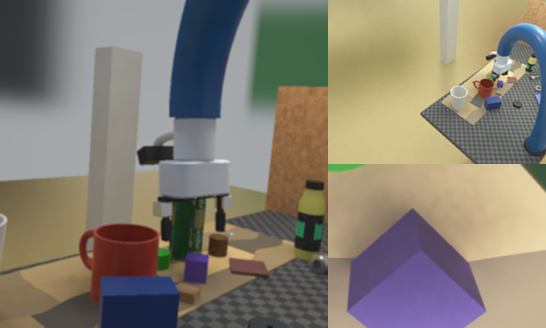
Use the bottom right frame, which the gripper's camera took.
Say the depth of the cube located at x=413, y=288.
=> Estimated at 5.6 inches.
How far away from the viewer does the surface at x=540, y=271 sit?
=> The camera is 7.1 inches from the surface at x=540, y=271.
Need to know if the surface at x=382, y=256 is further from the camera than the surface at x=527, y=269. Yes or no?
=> no
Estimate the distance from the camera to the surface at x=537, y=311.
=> Around 7.5 inches.
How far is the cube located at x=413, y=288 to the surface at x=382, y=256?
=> My estimate is 0.7 inches.
